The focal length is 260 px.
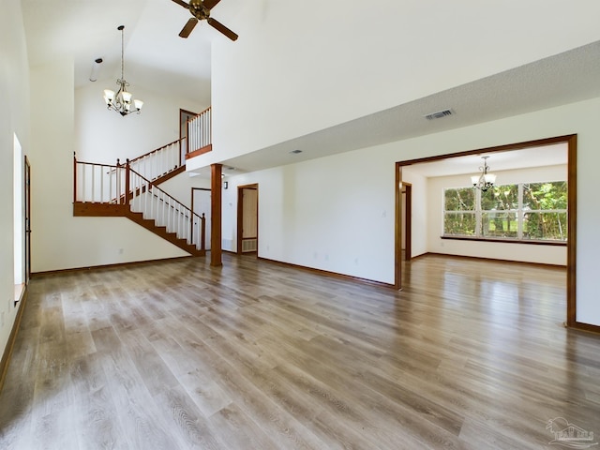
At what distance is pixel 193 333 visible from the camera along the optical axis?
2.73 meters

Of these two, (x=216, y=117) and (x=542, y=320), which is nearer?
(x=542, y=320)

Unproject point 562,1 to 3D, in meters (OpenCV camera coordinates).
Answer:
(2.02, -1.72, 1.99)

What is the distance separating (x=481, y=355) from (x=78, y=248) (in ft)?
23.7

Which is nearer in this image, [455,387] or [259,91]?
[455,387]

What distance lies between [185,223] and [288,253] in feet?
11.6

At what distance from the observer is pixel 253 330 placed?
2793 mm

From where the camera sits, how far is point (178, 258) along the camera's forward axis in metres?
7.04

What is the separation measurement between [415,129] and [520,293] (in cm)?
309

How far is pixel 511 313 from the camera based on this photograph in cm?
329

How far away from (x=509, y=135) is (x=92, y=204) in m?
7.63

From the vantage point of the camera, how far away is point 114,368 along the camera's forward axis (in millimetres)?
2092

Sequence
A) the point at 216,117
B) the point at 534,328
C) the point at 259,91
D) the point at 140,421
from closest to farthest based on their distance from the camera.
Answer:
the point at 140,421
the point at 534,328
the point at 259,91
the point at 216,117

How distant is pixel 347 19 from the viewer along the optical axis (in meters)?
3.28

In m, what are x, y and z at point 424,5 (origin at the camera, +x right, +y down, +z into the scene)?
(1.26, -2.23, 2.63)

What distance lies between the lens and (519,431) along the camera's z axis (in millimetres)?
1484

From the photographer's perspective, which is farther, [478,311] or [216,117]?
[216,117]

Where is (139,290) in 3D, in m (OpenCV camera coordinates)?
(-2.64, 1.07, 4.27)

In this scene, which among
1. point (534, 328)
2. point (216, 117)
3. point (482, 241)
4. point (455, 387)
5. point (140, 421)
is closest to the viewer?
point (140, 421)

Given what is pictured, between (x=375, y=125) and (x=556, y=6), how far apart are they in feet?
5.95

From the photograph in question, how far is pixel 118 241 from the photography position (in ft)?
20.0

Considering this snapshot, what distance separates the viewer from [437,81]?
8.46ft

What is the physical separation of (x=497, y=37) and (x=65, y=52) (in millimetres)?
7126
